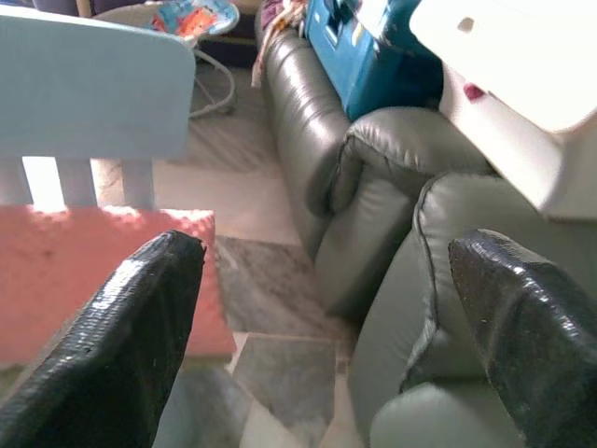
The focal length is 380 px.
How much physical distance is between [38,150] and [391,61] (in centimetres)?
62.9

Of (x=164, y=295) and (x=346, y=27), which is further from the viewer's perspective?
(x=346, y=27)

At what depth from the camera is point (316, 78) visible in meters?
1.03

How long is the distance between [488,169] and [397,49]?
0.29 meters

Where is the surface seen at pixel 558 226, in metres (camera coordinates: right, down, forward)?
(0.330, 0.010, 0.490)

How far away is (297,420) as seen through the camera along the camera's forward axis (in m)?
0.85

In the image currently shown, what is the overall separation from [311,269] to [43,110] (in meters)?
0.78

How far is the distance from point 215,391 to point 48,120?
25.23 inches

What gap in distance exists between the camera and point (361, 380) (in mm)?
794

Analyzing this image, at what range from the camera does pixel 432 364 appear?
1.533 ft

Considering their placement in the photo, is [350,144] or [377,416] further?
[350,144]

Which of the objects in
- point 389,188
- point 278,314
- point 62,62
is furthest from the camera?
point 278,314

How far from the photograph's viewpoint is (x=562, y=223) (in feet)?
1.62

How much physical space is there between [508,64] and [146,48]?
0.48m

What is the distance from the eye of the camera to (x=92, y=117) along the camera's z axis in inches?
22.47

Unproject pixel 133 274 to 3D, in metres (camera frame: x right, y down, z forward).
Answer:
(-0.032, 0.011, 0.071)

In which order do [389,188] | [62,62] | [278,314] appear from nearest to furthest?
[62,62], [389,188], [278,314]

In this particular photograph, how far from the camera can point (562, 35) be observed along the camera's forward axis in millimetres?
396

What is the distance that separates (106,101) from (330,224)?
54.8 cm

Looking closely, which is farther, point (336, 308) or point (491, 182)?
point (336, 308)

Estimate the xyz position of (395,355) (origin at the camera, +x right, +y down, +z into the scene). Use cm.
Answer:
(15.4, 22.3, 62.3)

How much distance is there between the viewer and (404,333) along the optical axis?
596 millimetres

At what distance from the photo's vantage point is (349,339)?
3.268 ft
